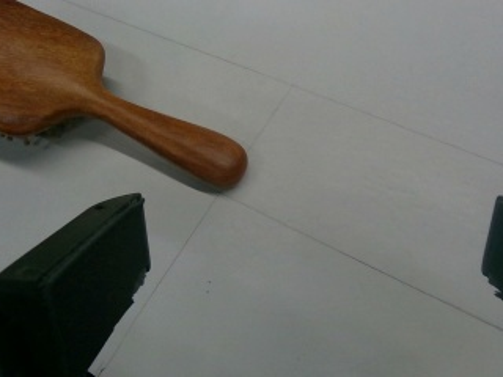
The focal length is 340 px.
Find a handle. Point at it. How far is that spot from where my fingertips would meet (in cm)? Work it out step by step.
Where the fingertips would meet: pixel (309, 208), depth ≈ 11.2 cm
Handle: pixel (198, 150), depth ≈ 19.3 cm
Forward = object depth − fingertip depth = 19.3 − 11.2 = 8.1 cm
Right of the fingertips ≈ -5.6 cm
Down from the fingertips ≈ -2.8 cm
Total distance = √(forward² + right² + down²) = √(8.1² + (-5.6)² + (-2.8)²) = 10.2 cm
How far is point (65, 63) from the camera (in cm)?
20.2
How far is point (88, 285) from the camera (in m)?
0.07
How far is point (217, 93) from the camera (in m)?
0.24
